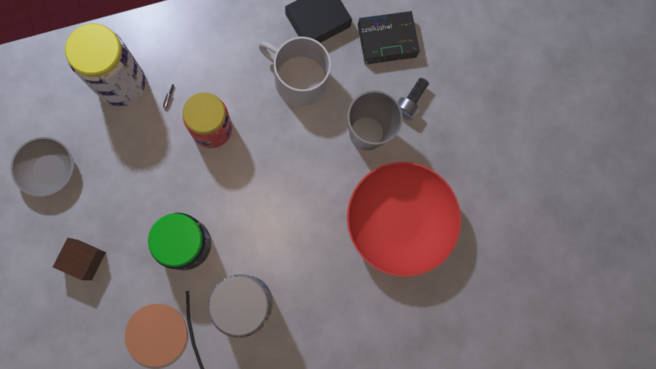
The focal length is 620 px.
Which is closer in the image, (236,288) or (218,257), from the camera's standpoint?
(236,288)

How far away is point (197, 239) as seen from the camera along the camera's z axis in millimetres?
876

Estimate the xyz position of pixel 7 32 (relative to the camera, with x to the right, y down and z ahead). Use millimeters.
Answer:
(-920, -436, 1777)

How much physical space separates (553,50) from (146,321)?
0.802m

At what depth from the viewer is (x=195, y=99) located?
35.66 inches

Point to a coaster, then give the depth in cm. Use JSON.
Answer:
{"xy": [156, 334], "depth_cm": 93.9}

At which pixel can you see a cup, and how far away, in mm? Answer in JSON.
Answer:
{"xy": [373, 119], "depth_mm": 1015}

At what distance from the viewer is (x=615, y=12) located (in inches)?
42.40

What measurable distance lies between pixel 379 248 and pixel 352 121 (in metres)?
0.206

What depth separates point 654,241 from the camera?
40.02 inches

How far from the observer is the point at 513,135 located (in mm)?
1030

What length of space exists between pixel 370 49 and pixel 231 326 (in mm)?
489

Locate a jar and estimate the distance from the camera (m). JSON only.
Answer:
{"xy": [105, 64], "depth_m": 0.848}

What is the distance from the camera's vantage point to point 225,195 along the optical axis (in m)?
0.983

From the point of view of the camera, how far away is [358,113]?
0.986 metres

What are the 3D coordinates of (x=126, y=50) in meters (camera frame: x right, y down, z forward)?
(-0.286, -0.190, 0.878)

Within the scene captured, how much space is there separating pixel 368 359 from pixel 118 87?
1.828ft

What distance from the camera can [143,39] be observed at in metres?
1.015

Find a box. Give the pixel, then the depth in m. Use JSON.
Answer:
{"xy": [388, 37], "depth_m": 1.012}

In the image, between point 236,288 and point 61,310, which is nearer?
point 236,288

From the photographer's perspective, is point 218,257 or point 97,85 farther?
point 218,257
